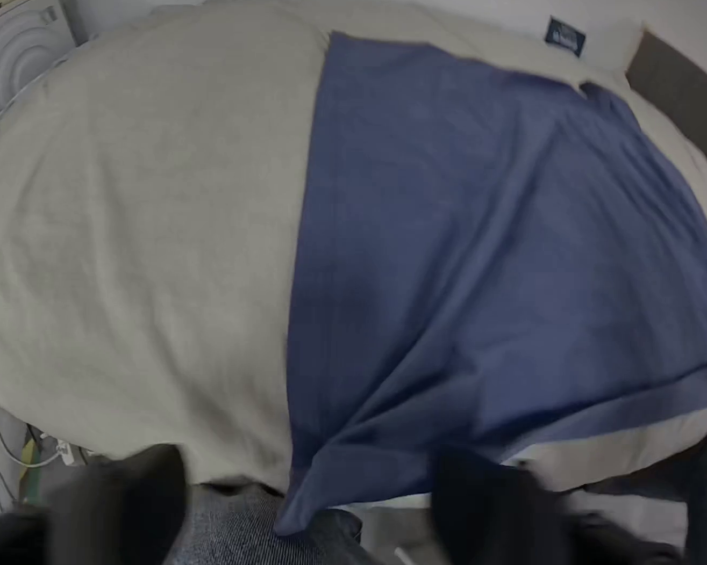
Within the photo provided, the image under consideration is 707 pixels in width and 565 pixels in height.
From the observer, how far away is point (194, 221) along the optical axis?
0.557 feet

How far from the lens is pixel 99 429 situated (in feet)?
0.39

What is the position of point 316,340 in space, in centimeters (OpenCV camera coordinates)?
(-1.8, 2.8, 14.6)

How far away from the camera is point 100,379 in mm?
122

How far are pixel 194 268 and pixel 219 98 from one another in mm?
198

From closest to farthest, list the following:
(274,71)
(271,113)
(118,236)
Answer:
(118,236)
(271,113)
(274,71)

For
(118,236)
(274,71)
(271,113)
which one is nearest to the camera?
(118,236)

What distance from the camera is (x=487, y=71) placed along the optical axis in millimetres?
348

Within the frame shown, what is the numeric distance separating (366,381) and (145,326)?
12.0cm

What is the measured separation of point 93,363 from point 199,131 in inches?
7.77

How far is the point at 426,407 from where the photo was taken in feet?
0.47

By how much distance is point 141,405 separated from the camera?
0.403ft

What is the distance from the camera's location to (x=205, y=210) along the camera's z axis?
174mm

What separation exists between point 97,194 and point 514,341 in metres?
0.31

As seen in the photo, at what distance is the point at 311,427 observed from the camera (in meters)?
0.13

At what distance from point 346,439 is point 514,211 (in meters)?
0.18

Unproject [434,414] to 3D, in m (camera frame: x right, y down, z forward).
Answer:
(0.042, 0.065, 0.142)

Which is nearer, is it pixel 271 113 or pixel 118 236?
pixel 118 236

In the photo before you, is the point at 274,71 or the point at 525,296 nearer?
the point at 525,296

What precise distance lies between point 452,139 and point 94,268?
28.7 cm

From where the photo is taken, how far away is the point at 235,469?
4.90 inches

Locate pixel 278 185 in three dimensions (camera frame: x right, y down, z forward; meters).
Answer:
(-0.047, -0.064, 0.189)

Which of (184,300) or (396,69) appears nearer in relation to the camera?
(184,300)
